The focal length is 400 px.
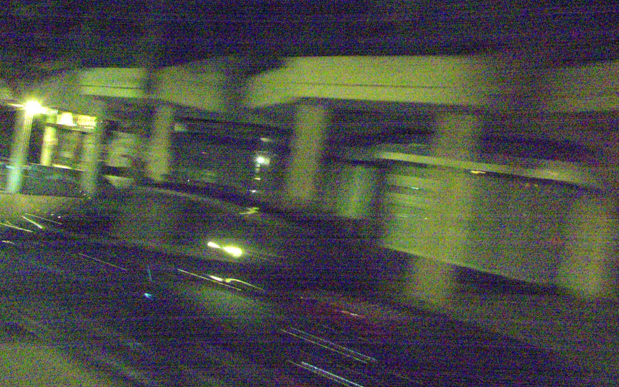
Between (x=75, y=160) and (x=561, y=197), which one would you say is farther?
(x=75, y=160)

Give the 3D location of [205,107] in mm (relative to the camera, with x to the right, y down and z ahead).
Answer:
(-2255, -1789, 8555)

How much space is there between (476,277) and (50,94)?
11.8 metres

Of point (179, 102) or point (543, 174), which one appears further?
point (179, 102)

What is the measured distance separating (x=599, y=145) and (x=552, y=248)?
181 cm

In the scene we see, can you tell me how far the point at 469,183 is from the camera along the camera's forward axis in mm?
7451

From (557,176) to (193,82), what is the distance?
689cm

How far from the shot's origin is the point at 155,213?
2677 mm

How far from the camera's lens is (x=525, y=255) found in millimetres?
7131

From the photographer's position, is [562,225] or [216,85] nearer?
[562,225]

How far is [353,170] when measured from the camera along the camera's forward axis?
10363 mm

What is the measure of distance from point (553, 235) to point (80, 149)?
42.6ft

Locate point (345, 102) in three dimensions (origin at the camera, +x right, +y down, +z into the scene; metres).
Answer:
(0.54, -1.37, 6.32)

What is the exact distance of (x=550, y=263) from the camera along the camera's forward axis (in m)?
7.20

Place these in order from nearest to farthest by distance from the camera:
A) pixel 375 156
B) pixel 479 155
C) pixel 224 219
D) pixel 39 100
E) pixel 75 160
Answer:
pixel 224 219, pixel 479 155, pixel 375 156, pixel 39 100, pixel 75 160

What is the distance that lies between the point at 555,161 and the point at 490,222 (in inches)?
53.9

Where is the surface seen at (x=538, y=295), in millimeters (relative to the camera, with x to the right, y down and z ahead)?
(3663, 1573, 6838)

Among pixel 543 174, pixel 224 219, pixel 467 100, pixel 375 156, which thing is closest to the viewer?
pixel 224 219

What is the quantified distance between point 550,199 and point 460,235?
1.51 meters

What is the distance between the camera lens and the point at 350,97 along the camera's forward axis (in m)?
6.12

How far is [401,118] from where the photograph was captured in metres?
7.86

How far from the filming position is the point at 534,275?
6.95 metres

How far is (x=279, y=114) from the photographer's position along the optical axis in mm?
8636
